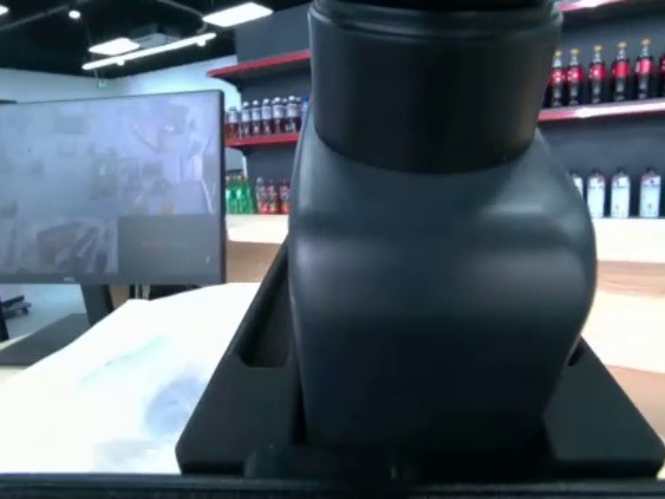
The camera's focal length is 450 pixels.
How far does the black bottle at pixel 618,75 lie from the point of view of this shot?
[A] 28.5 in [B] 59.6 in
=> [B] 59.6 in
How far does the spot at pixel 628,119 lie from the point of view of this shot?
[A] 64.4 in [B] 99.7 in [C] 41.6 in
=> [A] 64.4 in
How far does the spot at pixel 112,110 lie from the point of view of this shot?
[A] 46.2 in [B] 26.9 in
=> [B] 26.9 in
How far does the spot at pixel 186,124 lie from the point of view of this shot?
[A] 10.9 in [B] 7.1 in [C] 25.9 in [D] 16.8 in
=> [C] 25.9 in
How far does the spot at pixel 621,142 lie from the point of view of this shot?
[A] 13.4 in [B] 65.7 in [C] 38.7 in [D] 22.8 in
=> [B] 65.7 in
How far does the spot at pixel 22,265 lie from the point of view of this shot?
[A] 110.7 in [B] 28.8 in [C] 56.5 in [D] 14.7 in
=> [B] 28.8 in
